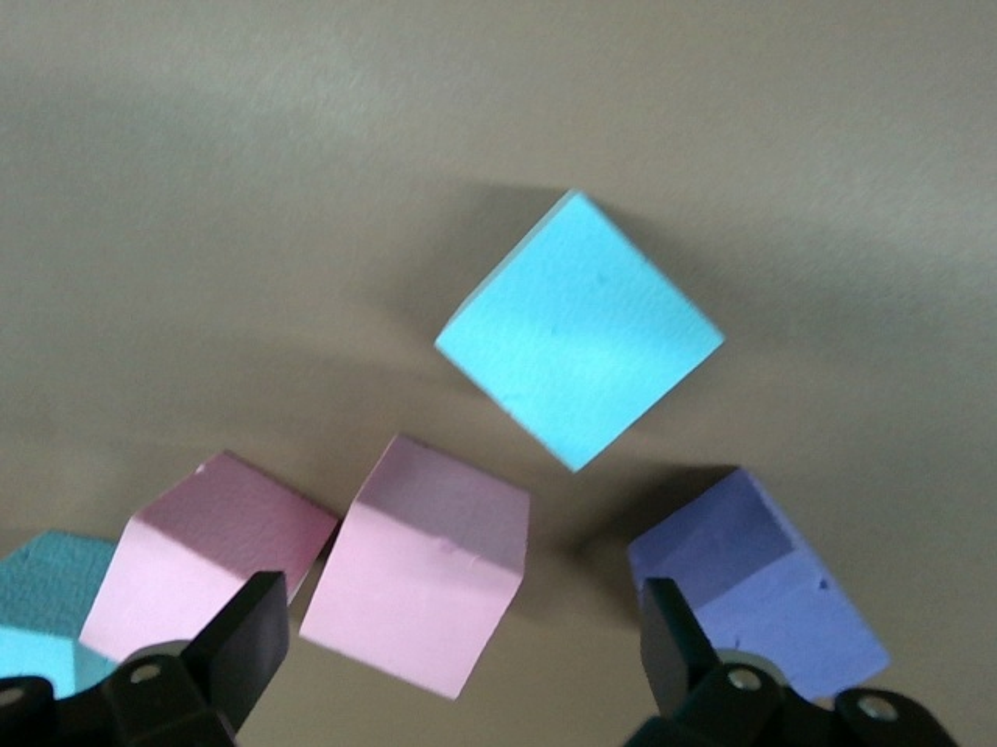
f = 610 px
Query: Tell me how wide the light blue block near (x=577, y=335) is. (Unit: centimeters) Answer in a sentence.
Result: The light blue block near (x=577, y=335) has a width of 5.9 cm.
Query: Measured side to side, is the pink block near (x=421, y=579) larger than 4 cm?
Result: Yes
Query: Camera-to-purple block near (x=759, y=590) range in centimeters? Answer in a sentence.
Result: As far as I can tell, the purple block near (x=759, y=590) is 19.9 cm from the camera.
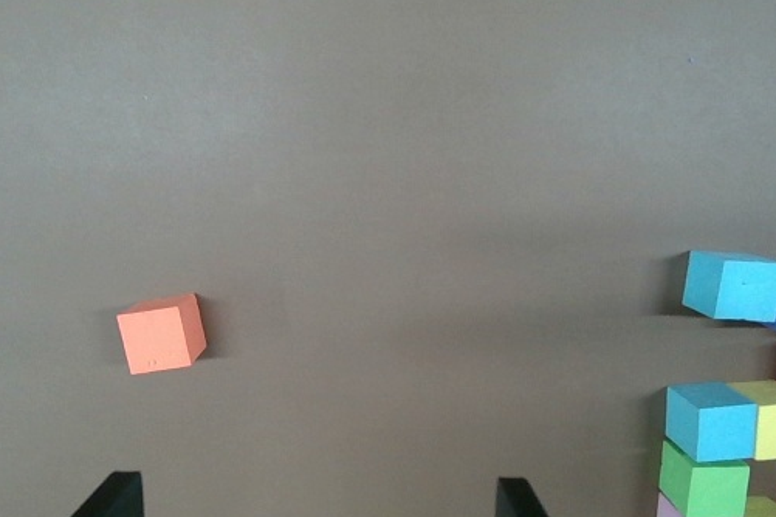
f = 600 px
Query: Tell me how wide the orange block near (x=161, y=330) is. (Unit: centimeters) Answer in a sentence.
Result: The orange block near (x=161, y=330) has a width of 7.7 cm.
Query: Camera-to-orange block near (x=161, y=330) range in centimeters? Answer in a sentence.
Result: As far as I can tell, the orange block near (x=161, y=330) is 56.4 cm from the camera.
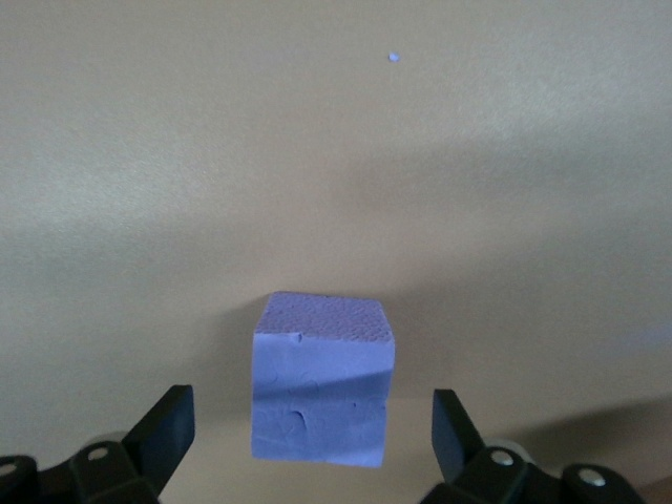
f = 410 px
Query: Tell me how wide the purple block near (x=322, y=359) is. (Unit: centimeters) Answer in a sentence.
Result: The purple block near (x=322, y=359) has a width of 5.8 cm.
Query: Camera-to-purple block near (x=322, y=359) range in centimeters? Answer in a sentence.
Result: As far as I can tell, the purple block near (x=322, y=359) is 17.0 cm from the camera.
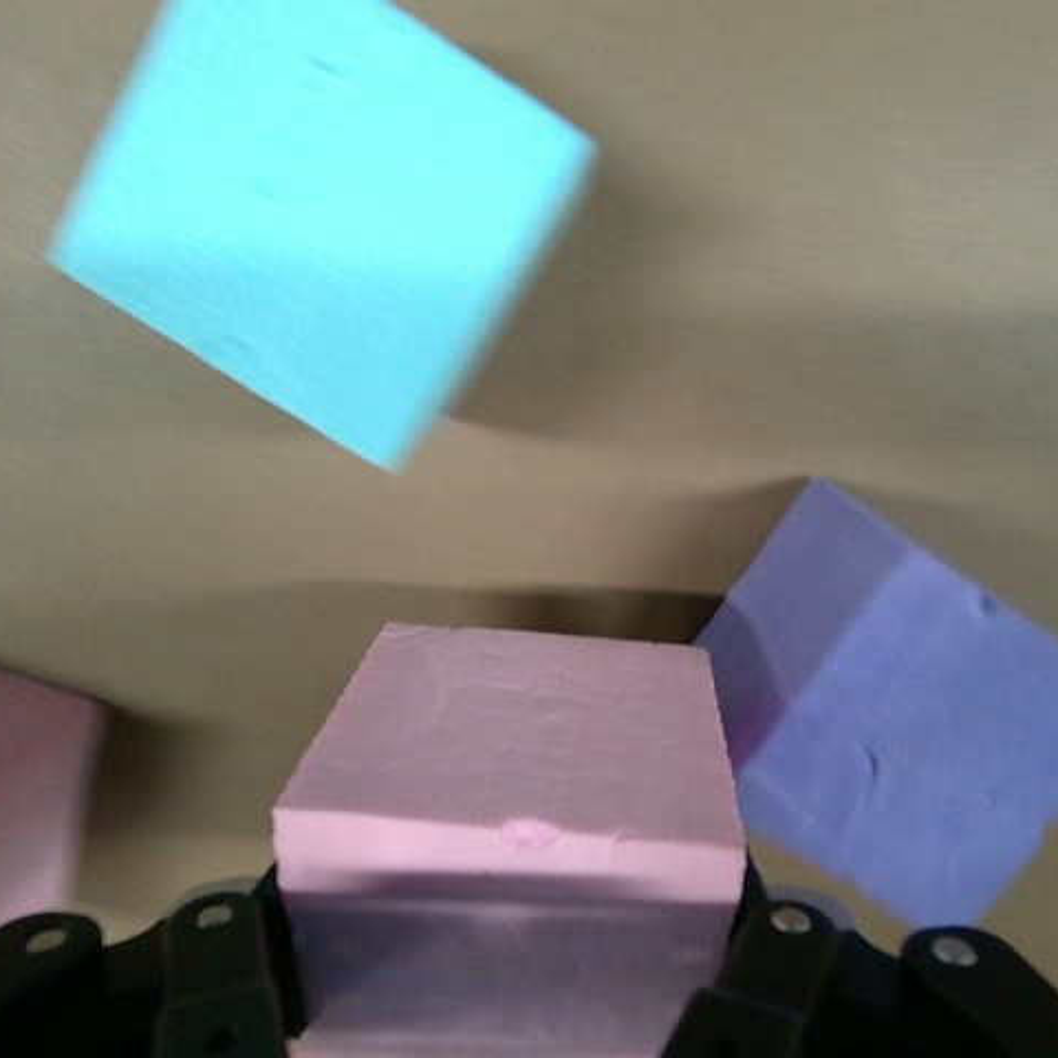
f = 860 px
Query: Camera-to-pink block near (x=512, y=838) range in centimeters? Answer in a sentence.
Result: As far as I can tell, the pink block near (x=512, y=838) is 10.9 cm from the camera.
